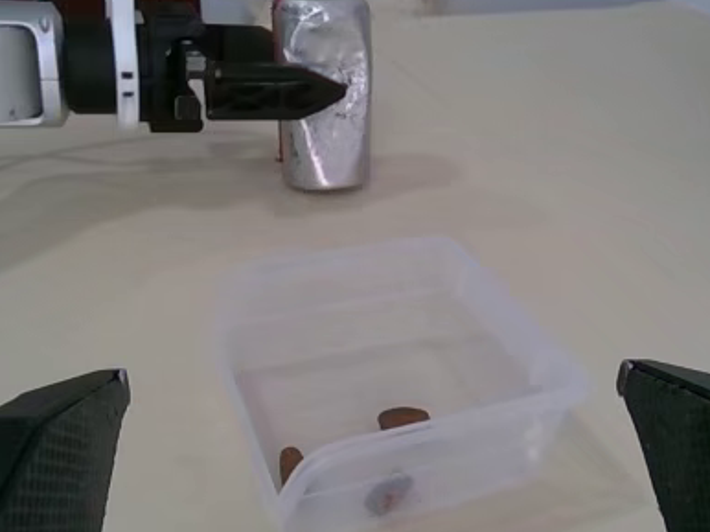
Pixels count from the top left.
At what distance from the camera does the spot at (137, 197) appear? Roughly is fine.
42 cm
Next, the distance between the spot at (65, 433) and the spot at (137, 197). Roughly is fine.
36 cm
Estimate how far from the lens the spot at (67, 402) is. Roughly is fine.
8 cm
How far into the scene is the spot at (65, 433), counting from the camera? Roughly is fine.
8 cm
Is the spot at (655, 378) more in the foreground than the spot at (433, 442)?
yes
Quick one: depth of the spot at (39, 448)? Roughly is fine.
7 cm
